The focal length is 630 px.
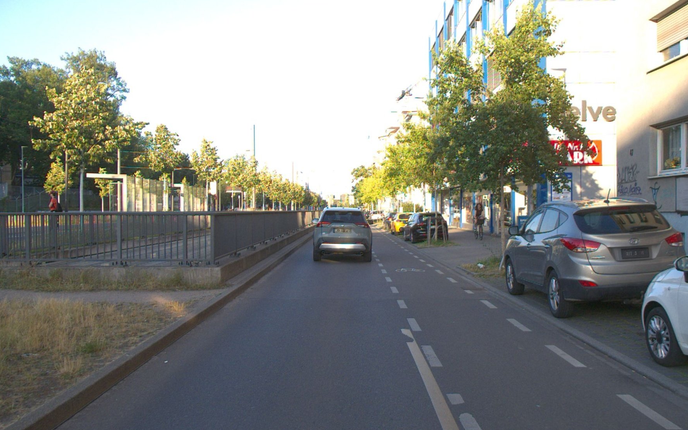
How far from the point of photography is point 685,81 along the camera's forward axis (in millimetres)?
14979

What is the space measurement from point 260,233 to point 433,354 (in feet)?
40.0

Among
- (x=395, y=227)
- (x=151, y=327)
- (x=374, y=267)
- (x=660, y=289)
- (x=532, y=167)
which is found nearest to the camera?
(x=660, y=289)

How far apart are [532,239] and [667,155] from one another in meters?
9.35

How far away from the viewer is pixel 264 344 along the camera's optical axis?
7.57 m

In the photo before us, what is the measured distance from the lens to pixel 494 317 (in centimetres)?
953

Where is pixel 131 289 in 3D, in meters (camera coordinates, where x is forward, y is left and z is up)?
(11.61, 3.89, -1.30)

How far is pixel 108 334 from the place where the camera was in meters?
7.65

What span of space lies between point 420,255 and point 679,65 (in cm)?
1097

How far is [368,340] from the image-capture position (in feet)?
25.6

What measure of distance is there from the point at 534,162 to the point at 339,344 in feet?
37.9

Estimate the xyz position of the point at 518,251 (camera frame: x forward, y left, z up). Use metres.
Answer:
(11.29, -3.16, -0.63)

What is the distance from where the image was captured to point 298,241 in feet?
95.6

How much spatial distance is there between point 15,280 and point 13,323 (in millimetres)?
4430

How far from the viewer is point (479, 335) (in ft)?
26.9

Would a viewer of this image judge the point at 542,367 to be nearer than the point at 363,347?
Yes

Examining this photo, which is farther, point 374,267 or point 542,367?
point 374,267

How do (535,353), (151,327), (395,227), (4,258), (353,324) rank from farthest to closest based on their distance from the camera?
(395,227) > (4,258) > (353,324) > (151,327) > (535,353)

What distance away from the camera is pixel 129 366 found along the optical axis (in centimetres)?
595

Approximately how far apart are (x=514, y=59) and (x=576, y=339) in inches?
339

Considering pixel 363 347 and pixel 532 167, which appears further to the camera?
pixel 532 167

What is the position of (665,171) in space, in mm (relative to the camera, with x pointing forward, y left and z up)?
(16492, -8551, 1097)

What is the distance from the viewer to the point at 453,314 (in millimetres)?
9752
